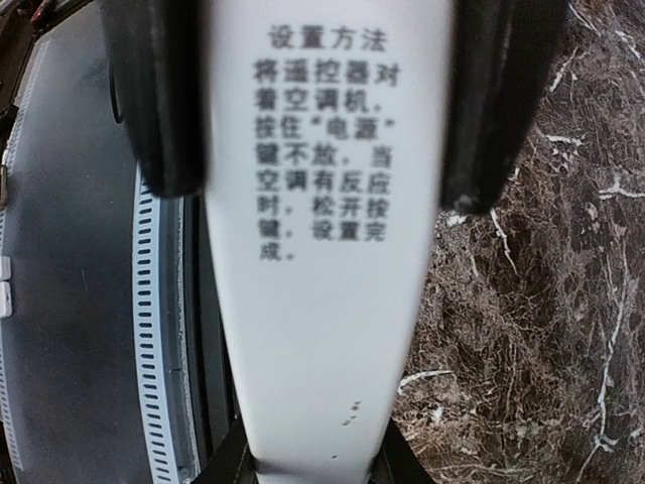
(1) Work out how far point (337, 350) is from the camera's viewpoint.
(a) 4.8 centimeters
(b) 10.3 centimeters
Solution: (a)
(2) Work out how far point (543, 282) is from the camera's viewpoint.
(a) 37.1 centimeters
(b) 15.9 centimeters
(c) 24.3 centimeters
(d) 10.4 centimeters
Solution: (c)
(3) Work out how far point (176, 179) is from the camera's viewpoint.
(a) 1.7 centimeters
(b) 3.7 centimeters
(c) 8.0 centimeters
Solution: (b)
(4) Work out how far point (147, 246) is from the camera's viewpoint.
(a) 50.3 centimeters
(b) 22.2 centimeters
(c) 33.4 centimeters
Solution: (c)
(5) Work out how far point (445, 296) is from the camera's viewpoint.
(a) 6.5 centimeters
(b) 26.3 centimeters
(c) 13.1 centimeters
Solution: (b)
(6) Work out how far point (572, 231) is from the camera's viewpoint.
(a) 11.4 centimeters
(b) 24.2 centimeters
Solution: (b)
